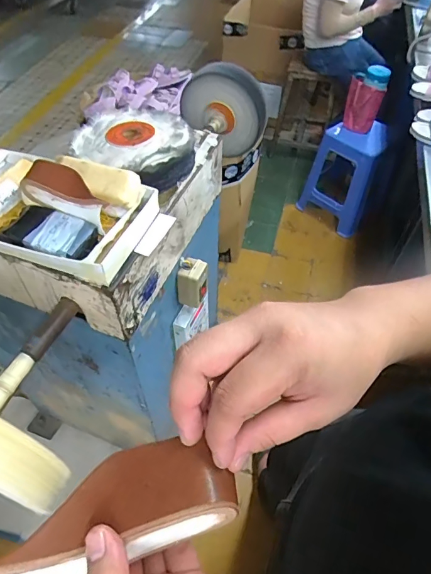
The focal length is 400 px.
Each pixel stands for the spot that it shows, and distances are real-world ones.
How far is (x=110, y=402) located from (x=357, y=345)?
0.899m

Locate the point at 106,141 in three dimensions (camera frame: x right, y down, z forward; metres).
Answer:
(-0.197, -0.262, 0.725)

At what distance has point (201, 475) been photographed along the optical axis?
0.834 feet

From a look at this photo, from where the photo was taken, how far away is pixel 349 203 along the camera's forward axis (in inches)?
81.57

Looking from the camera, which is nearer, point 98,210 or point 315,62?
point 98,210

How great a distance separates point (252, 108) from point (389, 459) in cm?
95.8

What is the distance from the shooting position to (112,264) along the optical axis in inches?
23.34

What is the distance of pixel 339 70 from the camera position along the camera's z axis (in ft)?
7.252

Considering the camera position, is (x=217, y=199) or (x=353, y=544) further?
(x=217, y=199)

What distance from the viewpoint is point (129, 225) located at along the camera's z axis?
2.153 feet

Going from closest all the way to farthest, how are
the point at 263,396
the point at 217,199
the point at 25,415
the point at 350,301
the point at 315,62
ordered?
the point at 263,396 < the point at 350,301 < the point at 217,199 < the point at 25,415 < the point at 315,62

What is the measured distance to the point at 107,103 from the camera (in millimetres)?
1504

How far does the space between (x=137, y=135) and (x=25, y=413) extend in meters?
1.215

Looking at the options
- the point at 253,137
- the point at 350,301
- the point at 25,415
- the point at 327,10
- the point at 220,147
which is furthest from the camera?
the point at 327,10

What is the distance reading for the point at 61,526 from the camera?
24.8 centimetres

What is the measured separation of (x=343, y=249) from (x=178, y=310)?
144.2 cm

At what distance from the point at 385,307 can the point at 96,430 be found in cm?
127.7

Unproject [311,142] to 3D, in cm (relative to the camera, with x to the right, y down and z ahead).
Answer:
(63.9, -95.6, 266.6)

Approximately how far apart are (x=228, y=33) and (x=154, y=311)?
225.8cm

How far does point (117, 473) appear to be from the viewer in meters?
0.257

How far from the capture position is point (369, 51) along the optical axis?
219.5cm

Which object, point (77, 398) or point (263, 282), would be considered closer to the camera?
point (77, 398)

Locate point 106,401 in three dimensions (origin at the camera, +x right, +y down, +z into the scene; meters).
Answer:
(-0.284, 0.299, 1.049)
